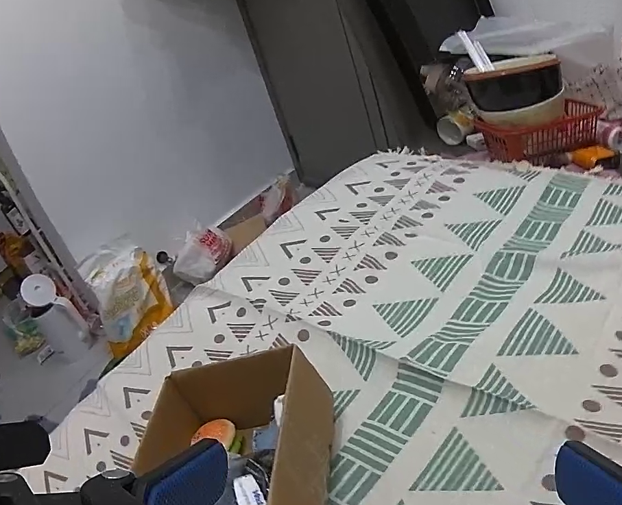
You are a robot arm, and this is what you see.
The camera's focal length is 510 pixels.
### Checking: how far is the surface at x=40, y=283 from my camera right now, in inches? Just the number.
59.6

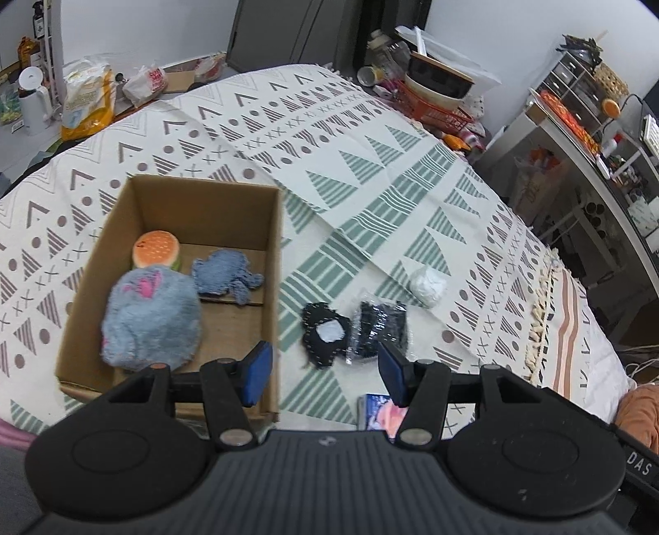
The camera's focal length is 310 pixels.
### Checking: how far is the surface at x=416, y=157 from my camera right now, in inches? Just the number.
21.2

